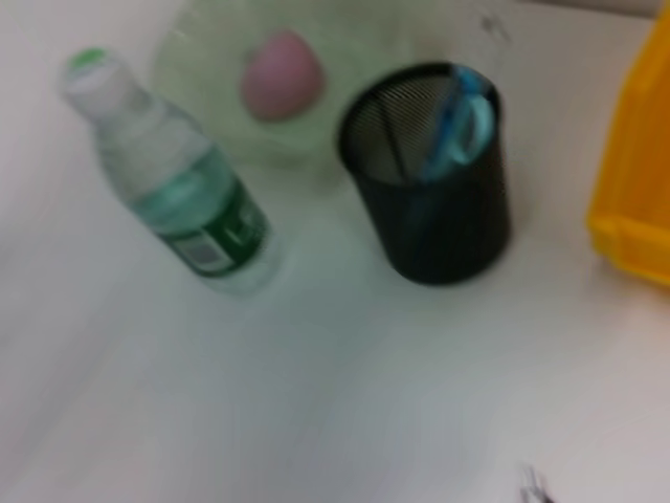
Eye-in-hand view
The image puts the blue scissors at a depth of 12.6 in.
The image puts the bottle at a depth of 13.0 in.
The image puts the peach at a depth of 18.0 in.
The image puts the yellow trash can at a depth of 13.1 in.
